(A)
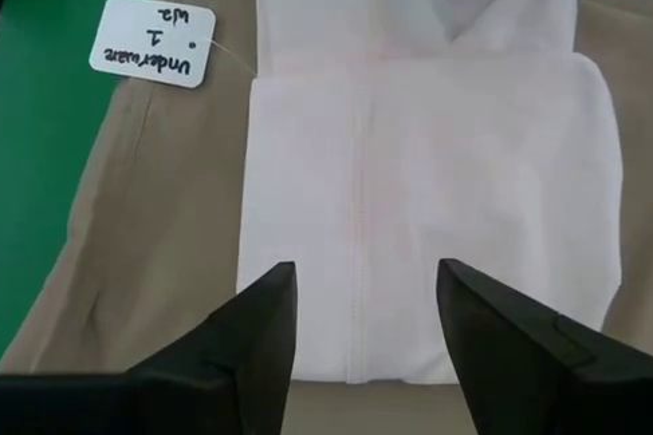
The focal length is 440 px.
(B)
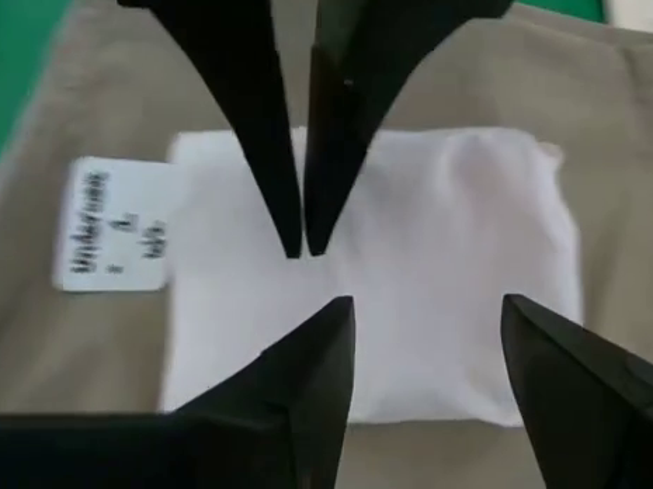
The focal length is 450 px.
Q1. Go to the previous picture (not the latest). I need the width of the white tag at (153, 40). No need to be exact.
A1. Roughly 4 centimetres

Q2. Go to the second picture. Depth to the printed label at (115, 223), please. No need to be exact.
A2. Roughly 16 centimetres

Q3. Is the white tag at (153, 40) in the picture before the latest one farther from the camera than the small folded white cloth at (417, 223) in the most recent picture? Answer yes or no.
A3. Yes

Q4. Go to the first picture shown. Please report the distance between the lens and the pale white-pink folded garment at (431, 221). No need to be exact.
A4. Roughly 16 centimetres

